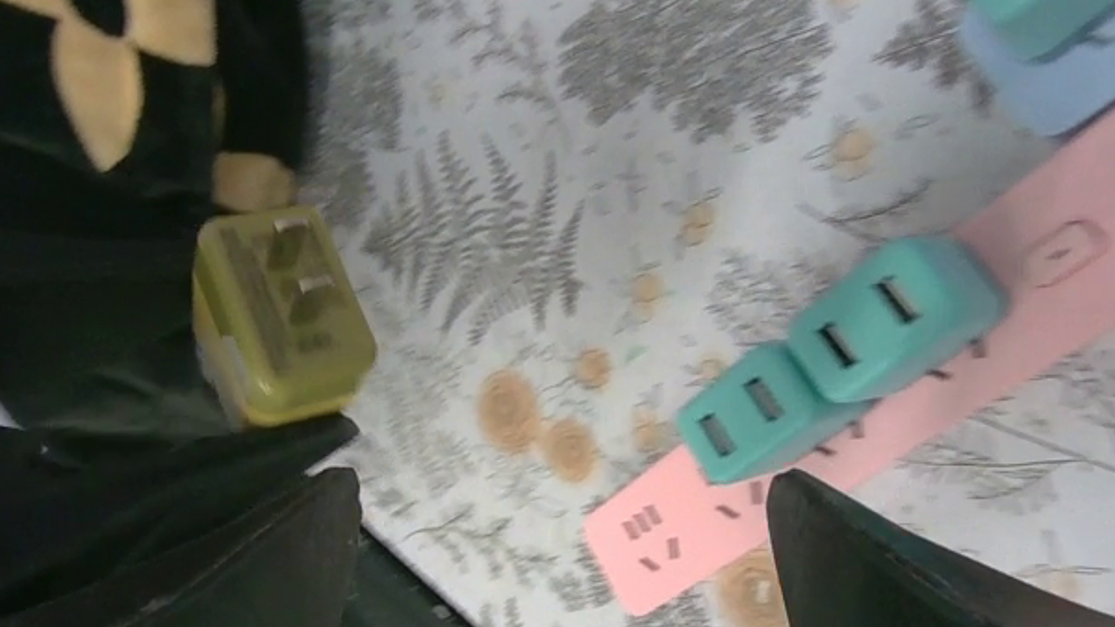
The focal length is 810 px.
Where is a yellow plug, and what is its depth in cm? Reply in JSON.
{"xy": [284, 336], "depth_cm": 16.0}
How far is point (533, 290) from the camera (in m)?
0.36
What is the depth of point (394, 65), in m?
0.41
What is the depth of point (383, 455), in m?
0.45
